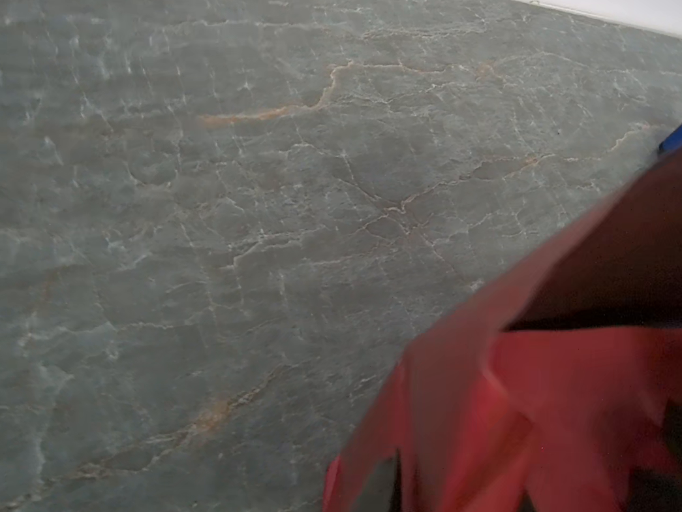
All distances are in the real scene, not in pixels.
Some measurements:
point-to-point distance the spot at (183, 236)–the spot at (586, 74): 387 mm
depth to the spot at (410, 298): 261 mm
distance camera to the spot at (500, 7): 418 mm
